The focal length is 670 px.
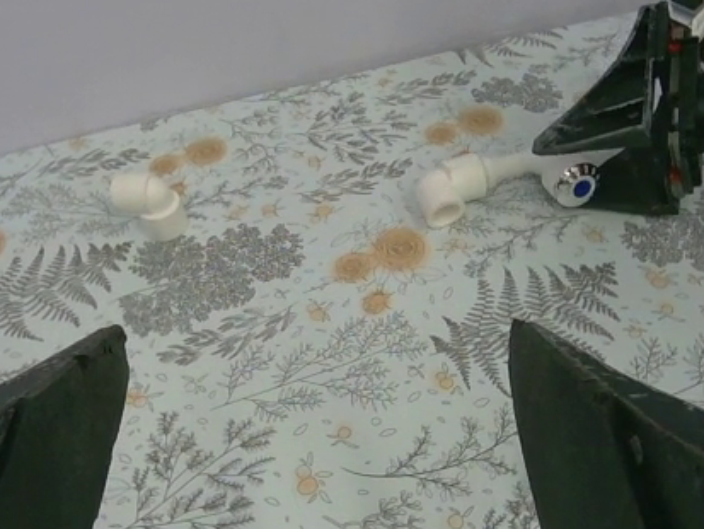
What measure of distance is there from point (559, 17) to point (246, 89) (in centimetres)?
34.3

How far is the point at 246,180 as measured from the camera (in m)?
0.600

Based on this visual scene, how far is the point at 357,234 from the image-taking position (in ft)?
1.808

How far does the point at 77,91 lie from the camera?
62.2 cm

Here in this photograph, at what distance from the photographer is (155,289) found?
530 millimetres

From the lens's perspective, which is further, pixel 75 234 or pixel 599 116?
pixel 75 234

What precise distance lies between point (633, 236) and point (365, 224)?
21.1cm

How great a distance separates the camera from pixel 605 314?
0.488 meters

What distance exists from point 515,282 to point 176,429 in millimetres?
269

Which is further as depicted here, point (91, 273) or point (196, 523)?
point (91, 273)

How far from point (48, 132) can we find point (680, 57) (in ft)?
1.829

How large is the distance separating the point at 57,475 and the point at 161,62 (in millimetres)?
579

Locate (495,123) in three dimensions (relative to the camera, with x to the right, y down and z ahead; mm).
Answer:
(132, -130, 623)

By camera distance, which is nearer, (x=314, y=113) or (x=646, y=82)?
(x=646, y=82)

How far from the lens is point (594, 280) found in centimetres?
50.7

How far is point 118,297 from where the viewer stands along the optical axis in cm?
52.7

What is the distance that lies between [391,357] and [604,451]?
0.379 m

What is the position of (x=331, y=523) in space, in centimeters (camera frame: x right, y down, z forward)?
(-1.3, 15.8, 40.9)

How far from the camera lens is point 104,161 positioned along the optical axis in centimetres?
63.0

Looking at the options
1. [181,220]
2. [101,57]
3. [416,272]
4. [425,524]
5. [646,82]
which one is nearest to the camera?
[425,524]

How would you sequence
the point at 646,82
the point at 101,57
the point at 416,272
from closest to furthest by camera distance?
the point at 646,82
the point at 416,272
the point at 101,57

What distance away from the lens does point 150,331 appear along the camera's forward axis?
50.5 centimetres

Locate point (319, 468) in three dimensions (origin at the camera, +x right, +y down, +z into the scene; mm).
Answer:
(-21, 131, 431)
